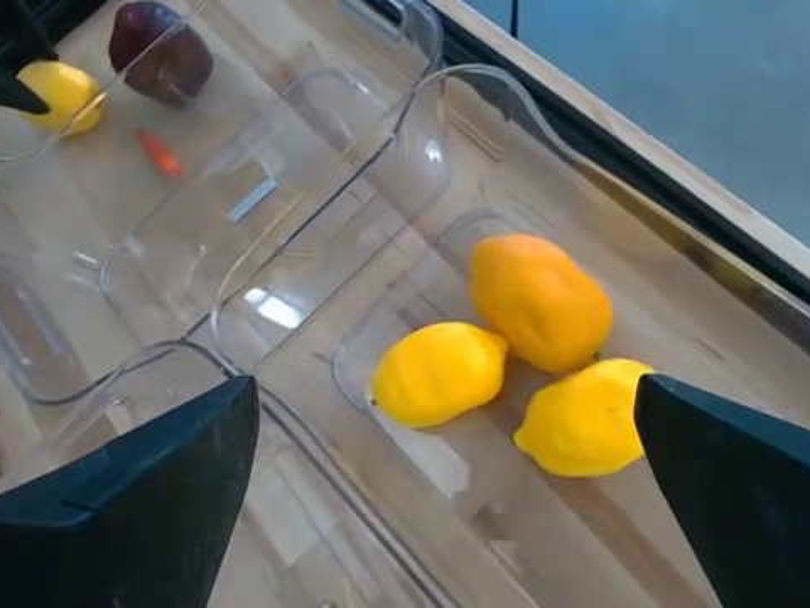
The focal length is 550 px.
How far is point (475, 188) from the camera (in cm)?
34.4
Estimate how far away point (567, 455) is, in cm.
24.7
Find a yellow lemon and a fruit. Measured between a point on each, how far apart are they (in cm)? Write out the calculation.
Yellow lemon: pixel (439, 372), depth ≈ 26.0 cm
Fruit: pixel (540, 301), depth ≈ 25.8 cm
Difference in the image plane ≈ 5.8 cm
Depth difference = 26.0 - 25.8 = 0.2 cm
Total distance = √(difference in the image plane² + depth difference²) = √(5.8² + 0.2²) = 5.8 cm
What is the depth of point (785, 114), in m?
1.22
